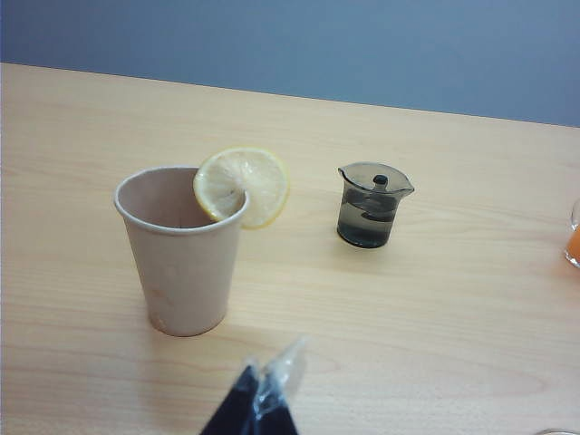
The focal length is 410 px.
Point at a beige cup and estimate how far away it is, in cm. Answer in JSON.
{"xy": [184, 251], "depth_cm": 22.1}
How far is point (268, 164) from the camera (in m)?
0.266
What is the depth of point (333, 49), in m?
0.701
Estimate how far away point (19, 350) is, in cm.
24.9
